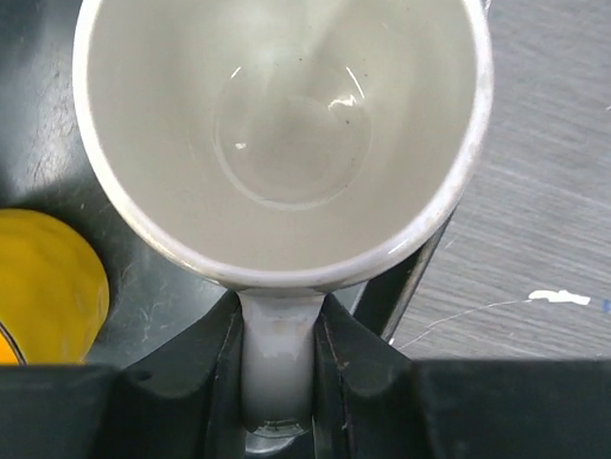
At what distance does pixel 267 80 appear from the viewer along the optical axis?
0.157 m

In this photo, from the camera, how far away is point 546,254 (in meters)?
0.238

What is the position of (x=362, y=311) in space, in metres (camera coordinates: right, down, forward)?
(0.029, 0.042, 0.238)

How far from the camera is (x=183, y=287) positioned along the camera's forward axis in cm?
23.7

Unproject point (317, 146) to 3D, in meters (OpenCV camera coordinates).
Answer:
(0.004, -0.029, 0.164)

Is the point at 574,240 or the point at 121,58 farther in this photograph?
the point at 574,240

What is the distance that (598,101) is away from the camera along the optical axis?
0.216 meters

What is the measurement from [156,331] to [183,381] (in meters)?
0.186

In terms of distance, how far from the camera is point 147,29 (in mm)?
107

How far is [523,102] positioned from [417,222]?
0.156 meters

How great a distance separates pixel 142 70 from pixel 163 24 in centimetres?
1.2

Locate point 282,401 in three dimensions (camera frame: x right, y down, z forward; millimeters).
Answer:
(-5, 40, 109)

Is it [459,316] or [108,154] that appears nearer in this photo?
[108,154]

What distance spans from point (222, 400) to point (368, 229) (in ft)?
0.159

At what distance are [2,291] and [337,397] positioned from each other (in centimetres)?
13.6

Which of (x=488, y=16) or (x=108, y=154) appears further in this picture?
(x=488, y=16)

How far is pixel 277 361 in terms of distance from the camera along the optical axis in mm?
108

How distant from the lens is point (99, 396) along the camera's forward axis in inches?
1.54

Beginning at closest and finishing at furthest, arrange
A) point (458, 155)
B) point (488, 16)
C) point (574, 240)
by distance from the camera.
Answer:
point (458, 155), point (488, 16), point (574, 240)

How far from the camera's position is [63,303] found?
0.593 ft

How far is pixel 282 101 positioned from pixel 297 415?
10.3cm

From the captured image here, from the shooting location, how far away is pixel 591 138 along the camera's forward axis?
8.70 inches

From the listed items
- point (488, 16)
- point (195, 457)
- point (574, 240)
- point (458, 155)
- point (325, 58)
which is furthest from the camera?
point (574, 240)
